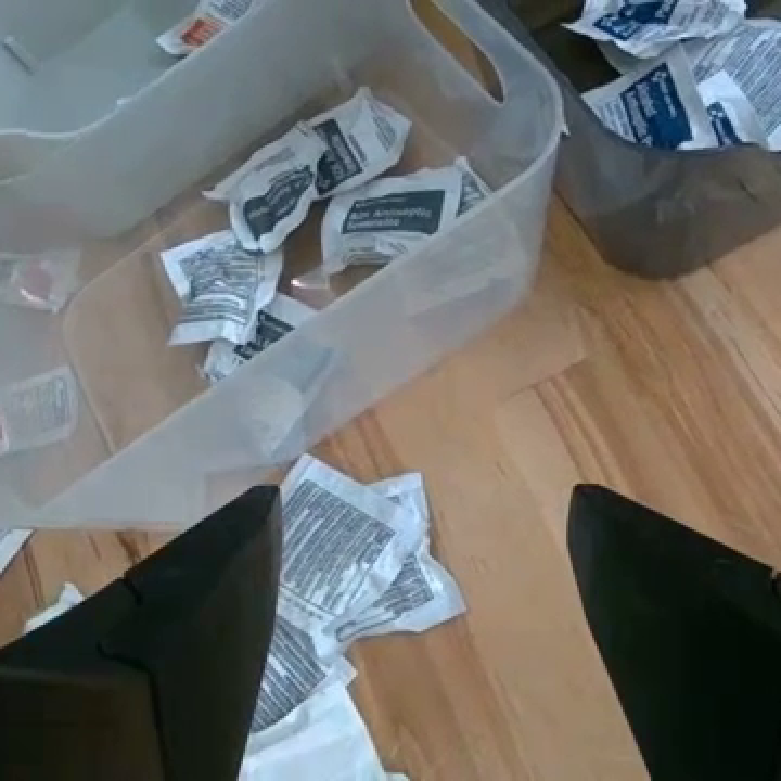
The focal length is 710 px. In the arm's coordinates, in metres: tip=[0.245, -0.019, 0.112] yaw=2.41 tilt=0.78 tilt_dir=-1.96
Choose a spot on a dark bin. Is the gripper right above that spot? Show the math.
Dark bin: pixel (671, 207)
Going straight down, the gripper lands at: (526, 590)
Error right in the image ≈ 0.053 m
Error up in the image ≈ 0.097 m
Image right, in the arm's axes = (cos(yaw), sin(yaw)) = (cos(2.41), sin(2.41)) = (-0.744, 0.668)
Image up, in the arm's axes = (-sin(yaw), cos(yaw)) = (-0.668, -0.744)
Move = error right × image right + error up × image up = 0.053 × (-0.744, 0.668) + 0.097 × (-0.668, -0.744) = (-0.104, -0.037) m
New position = tip + move = (0.245, -0.019) + (-0.104, -0.037) = (0.141, -0.056) m
Length of the move = √((-0.104)² + (-0.037)²) = 0.110 m
Lined up (within 0.02 m)? 0.110 ≥ 0.02, so no
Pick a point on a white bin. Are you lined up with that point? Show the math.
White bin: pixel (165, 443)
Going straight down, the gripper lands at: (526, 590)
Error right in the image ≈ -0.083 m
Error up in the image ≈ 0.032 m
Image right, in the arm's axes = (cos(yaw), sin(yaw)) = (cos(2.41), sin(2.41)) = (-0.744, 0.668)
Image up, in the arm's axes = (-sin(yaw), cos(yaw)) = (-0.668, -0.744)
Move = error right × image right + error up × image up = -0.083 × (-0.744, 0.668) + 0.032 × (-0.668, -0.744) = (0.040, -0.079) m
New position = tip + move = (0.245, -0.019) + (0.040, -0.079) = (0.285, -0.098) m
Length of the move = √(0.040² + (-0.079)²) = 0.089 m
Lined up (within 0.02 m)? 0.089 ≥ 0.02, so no
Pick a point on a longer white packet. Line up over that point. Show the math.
Longer white packet: pixel (222, 278)
Going straight down, the gripper lands at: (526, 590)
Error right in the image ≈ -0.101 m
Error up in the image ≈ 0.115 m
Image right, in the arm's axes = (cos(yaw), sin(yaw)) = (cos(2.41), sin(2.41)) = (-0.744, 0.668)
Image up, in the arm's axes = (-sin(yaw), cos(yaw)) = (-0.668, -0.744)
Move = error right × image right + error up × image up = -0.101 × (-0.744, 0.668) + 0.115 × (-0.668, -0.744) = (-0.002, -0.153) m
New position = tip + move = (0.245, -0.019) + (-0.002, -0.153) = (0.243, -0.172) m
Length of the move = √((-0.002)² + (-0.153)²) = 0.153 m
Already lined up (within 0.02 m)? 0.153 ≥ 0.02, so no
